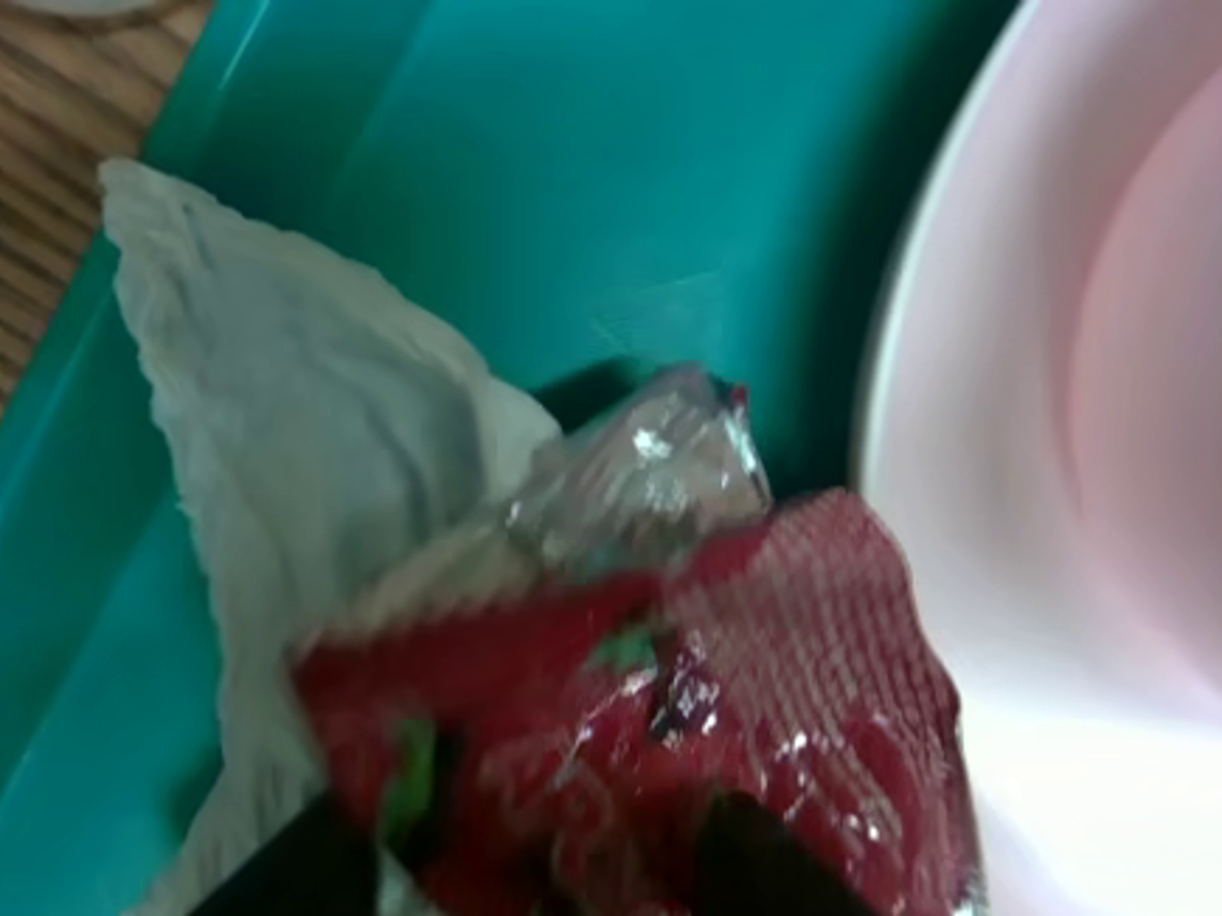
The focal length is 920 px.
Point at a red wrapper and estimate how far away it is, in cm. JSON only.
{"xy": [546, 720], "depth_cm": 8.1}
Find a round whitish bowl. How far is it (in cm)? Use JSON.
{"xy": [1113, 434], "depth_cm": 11.8}
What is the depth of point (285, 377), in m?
0.09
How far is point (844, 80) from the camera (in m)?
0.12
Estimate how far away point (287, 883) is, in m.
0.07
